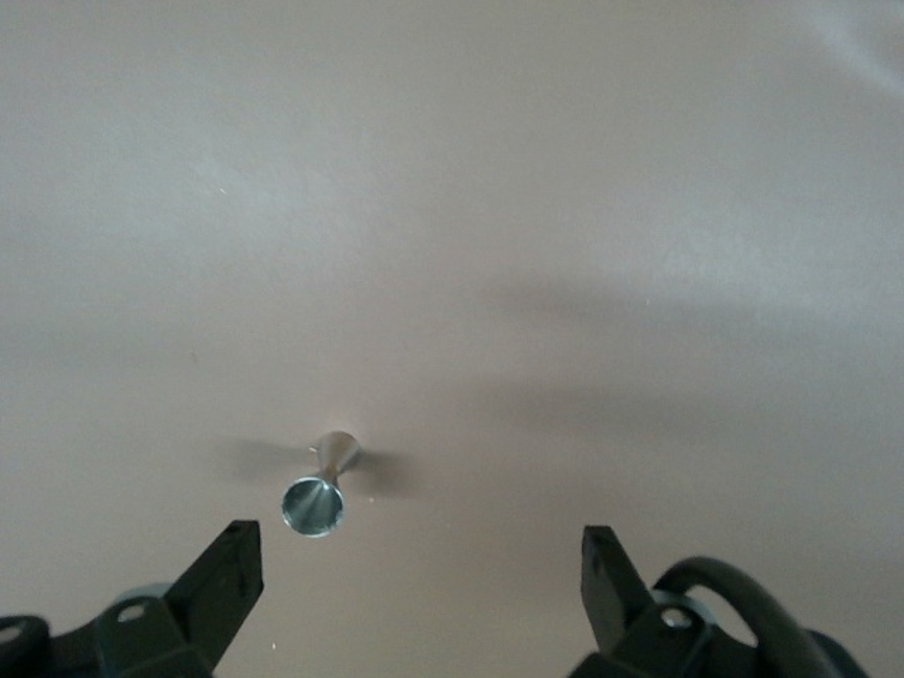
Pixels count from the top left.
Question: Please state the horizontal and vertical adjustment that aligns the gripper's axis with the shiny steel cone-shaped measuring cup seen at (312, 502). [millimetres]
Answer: Left by 103 mm; down by 84 mm.

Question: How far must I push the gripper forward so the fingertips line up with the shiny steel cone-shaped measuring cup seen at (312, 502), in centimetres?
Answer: Approximately 25.8 cm.

